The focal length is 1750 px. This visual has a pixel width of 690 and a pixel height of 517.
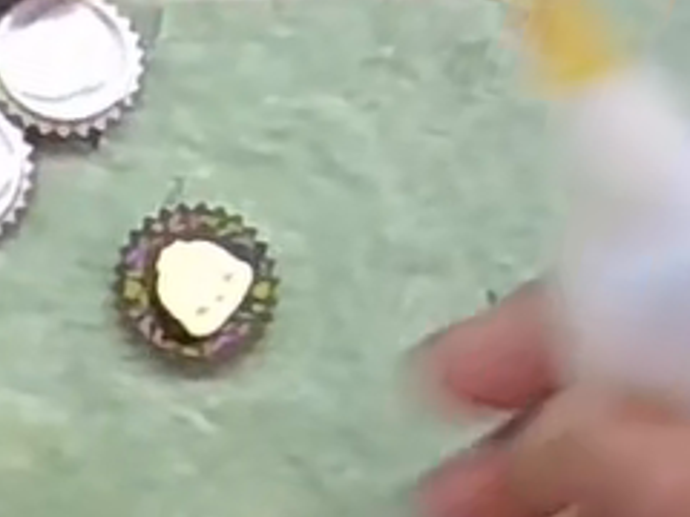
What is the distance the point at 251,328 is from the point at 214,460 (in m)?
0.025

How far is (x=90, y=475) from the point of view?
307mm

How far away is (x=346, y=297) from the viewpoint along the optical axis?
32.0cm

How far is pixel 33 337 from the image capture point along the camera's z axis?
0.309 meters

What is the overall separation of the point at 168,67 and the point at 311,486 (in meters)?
0.081

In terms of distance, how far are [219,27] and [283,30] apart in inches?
0.48

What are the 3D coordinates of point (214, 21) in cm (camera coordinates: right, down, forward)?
(-2.4, -4.4, 32.6)

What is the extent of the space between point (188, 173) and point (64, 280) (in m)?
0.030

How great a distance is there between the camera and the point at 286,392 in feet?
1.036

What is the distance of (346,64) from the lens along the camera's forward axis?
1.075 feet

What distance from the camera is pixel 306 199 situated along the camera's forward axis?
32.1 cm

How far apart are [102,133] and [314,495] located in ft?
0.247

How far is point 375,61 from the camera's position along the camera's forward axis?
0.328m

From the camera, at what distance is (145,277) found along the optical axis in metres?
0.309

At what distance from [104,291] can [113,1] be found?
2.13 inches

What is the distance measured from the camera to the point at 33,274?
310 mm

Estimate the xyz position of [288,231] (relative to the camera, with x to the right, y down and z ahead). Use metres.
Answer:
(-0.010, -0.005, 0.319)

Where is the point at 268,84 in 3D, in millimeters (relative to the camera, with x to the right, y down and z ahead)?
(-14, -32, 325)
